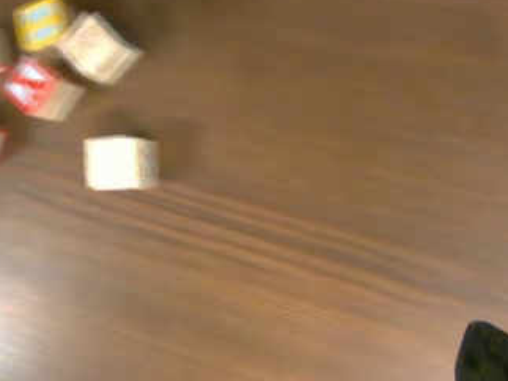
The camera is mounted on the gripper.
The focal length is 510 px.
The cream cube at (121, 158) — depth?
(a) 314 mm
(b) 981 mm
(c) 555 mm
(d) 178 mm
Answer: a
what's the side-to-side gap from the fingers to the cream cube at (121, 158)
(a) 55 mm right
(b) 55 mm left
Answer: b
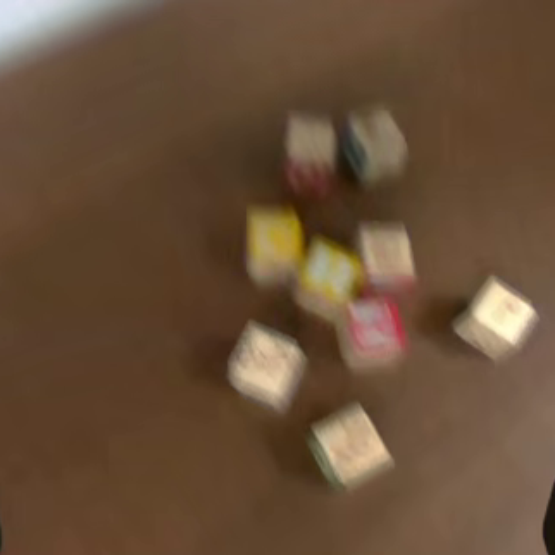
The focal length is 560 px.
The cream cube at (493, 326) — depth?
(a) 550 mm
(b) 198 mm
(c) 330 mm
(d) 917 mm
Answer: c
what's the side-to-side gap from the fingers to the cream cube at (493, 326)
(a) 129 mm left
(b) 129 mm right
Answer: b
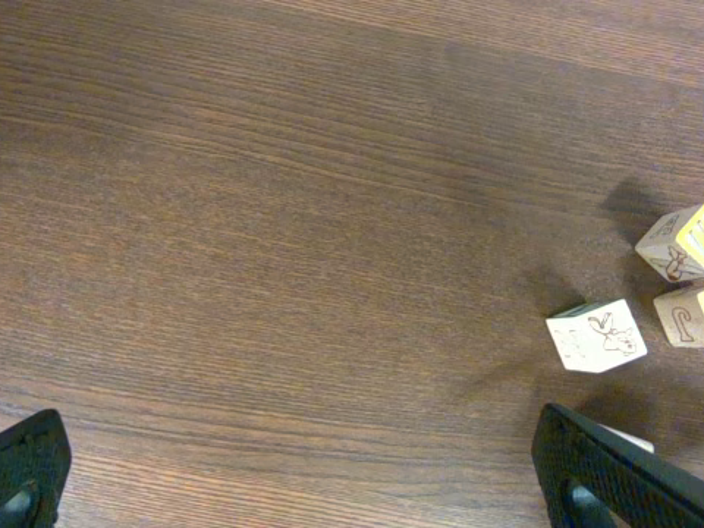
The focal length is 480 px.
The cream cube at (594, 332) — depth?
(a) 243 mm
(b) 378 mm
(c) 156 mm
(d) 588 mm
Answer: a
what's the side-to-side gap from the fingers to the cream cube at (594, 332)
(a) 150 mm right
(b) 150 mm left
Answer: a
